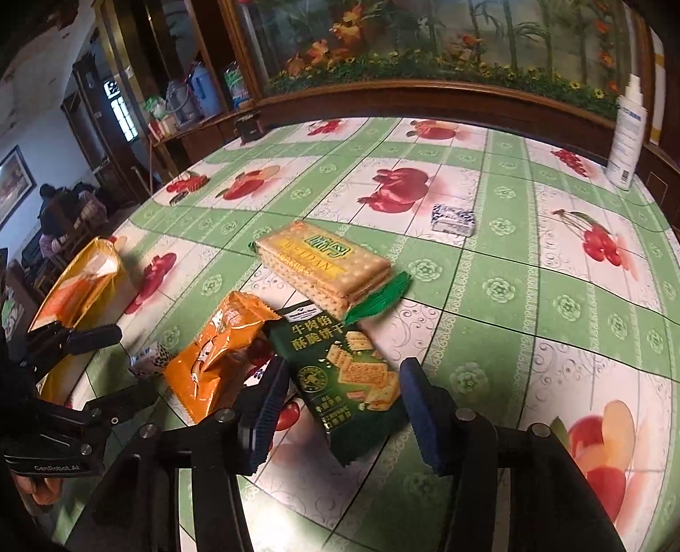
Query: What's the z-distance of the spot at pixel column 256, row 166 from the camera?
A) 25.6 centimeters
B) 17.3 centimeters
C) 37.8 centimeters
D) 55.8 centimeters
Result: C
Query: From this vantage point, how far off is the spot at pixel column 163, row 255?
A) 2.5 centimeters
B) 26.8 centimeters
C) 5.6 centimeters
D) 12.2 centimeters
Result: B
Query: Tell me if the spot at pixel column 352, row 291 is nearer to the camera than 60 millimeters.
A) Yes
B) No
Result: B
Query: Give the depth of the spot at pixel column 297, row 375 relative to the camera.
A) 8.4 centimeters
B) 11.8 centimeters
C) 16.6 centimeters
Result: B
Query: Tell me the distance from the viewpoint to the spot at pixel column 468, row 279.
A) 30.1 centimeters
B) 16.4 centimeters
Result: B
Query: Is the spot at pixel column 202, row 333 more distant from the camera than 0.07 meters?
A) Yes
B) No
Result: A
